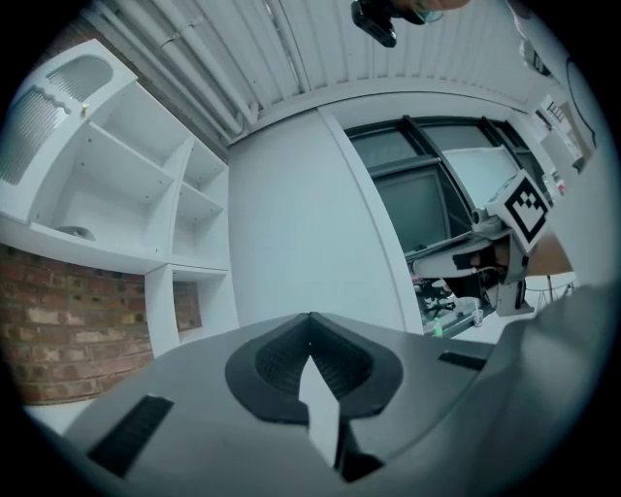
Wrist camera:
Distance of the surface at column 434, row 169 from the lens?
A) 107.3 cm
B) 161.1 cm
A

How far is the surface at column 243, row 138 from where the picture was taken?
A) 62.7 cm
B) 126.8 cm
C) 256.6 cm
B

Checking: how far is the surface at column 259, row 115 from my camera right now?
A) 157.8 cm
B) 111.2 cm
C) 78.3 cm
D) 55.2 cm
B

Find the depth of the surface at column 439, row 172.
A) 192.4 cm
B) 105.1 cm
B

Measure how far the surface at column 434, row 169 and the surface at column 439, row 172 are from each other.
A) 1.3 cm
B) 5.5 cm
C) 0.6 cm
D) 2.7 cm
B

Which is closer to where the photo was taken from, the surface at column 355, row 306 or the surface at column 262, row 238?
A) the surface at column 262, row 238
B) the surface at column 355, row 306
B

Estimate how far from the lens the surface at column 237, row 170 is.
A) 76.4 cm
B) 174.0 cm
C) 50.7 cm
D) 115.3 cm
D

